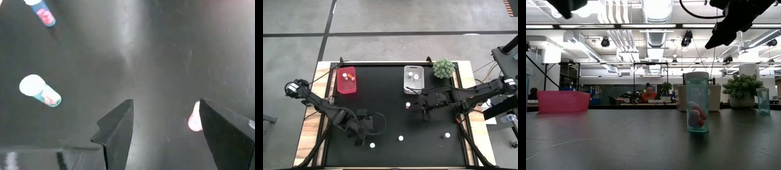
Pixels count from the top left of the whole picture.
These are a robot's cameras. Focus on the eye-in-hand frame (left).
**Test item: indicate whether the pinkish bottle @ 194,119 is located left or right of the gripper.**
right

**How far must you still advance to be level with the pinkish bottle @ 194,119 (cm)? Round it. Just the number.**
10

